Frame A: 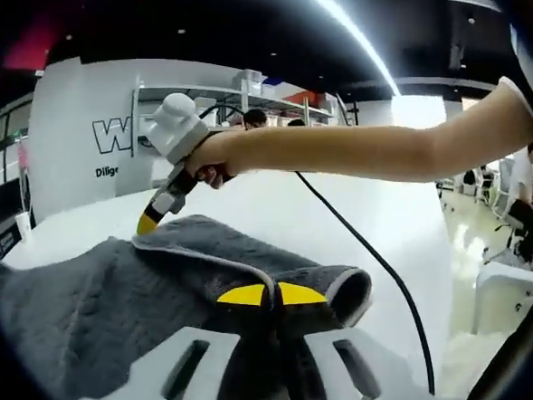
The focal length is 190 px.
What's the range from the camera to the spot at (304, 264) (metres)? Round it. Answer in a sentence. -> It's roughly 0.20 m from the lens.
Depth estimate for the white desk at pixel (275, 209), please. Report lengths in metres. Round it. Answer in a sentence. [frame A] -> Its depth is about 0.44 m.
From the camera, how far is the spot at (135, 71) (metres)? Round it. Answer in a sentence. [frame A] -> It's roughly 1.80 m from the lens.
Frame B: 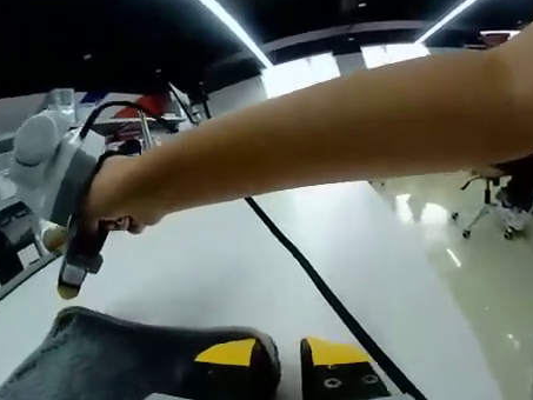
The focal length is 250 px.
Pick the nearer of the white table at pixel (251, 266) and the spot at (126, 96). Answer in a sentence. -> The nearer one is the white table at pixel (251, 266).
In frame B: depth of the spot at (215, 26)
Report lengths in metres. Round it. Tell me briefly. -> Roughly 2.94 m.
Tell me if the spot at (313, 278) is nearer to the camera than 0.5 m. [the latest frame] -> Yes.
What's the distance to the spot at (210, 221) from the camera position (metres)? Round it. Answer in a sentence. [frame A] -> I'd say 0.35 m.
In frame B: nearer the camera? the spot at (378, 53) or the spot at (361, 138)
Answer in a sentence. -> It's the spot at (361, 138).
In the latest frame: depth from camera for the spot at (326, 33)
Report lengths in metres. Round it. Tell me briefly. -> 3.82 m.
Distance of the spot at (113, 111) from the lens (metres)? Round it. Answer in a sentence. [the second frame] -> It's 3.19 m away.
